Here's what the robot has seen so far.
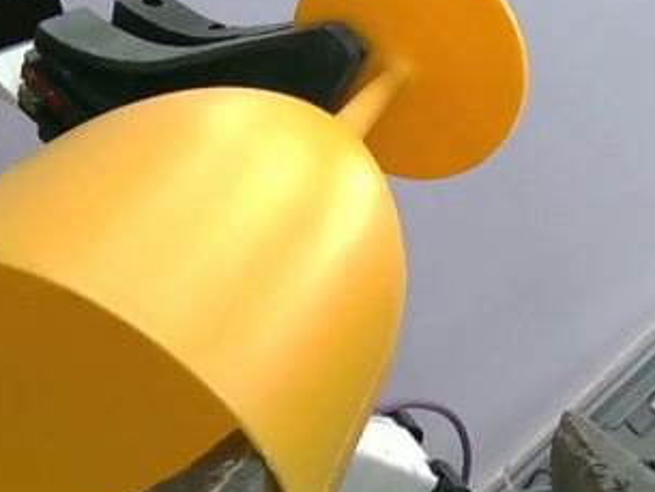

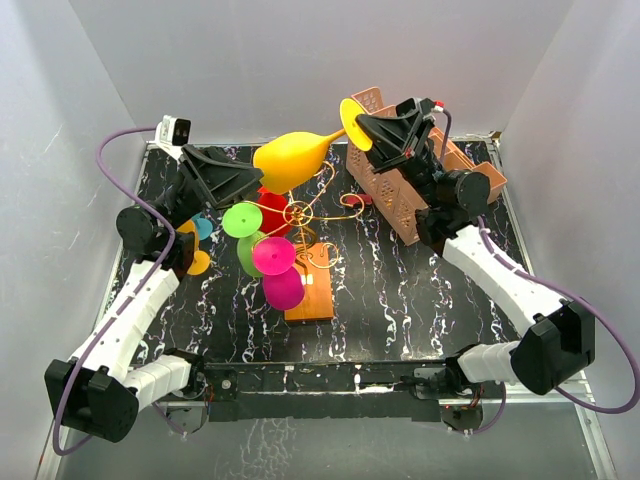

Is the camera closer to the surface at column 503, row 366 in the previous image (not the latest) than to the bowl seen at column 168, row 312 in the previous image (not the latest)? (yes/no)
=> no
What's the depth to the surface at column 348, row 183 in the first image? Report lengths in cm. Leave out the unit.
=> 17.4
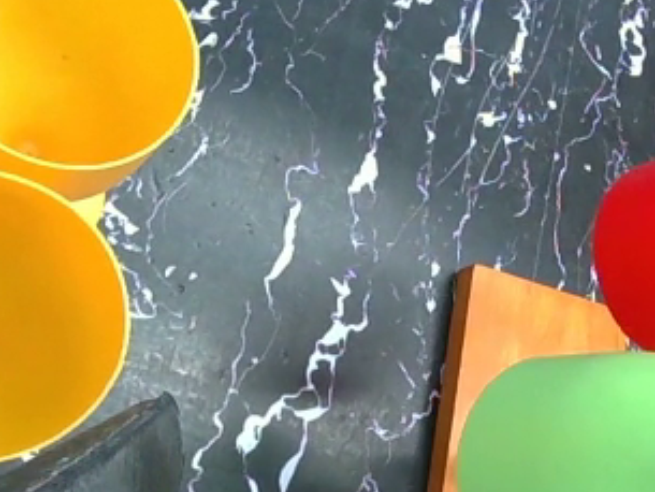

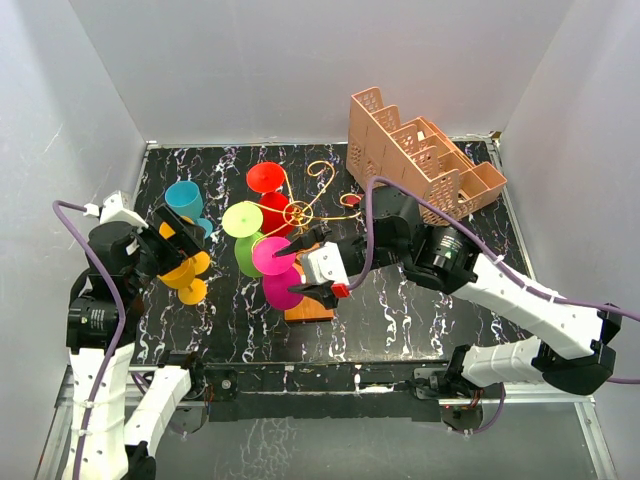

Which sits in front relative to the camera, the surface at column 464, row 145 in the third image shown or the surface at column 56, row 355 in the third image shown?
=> surface at column 56, row 355 in the third image shown
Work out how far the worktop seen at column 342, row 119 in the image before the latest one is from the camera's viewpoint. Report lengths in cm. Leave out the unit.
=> 49.3
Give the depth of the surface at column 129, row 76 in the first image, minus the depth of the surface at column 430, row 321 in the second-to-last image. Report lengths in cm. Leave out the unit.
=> -19.7
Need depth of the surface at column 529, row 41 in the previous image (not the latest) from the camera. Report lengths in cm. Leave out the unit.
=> 56.3
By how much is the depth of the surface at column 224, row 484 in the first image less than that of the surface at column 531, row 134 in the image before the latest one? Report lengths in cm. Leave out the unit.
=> 44.3
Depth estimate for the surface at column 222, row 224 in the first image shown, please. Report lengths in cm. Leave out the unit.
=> 13.6
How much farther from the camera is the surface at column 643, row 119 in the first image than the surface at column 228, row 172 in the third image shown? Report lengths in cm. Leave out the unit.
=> 36.9
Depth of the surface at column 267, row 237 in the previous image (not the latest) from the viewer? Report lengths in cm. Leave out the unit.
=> 45.8
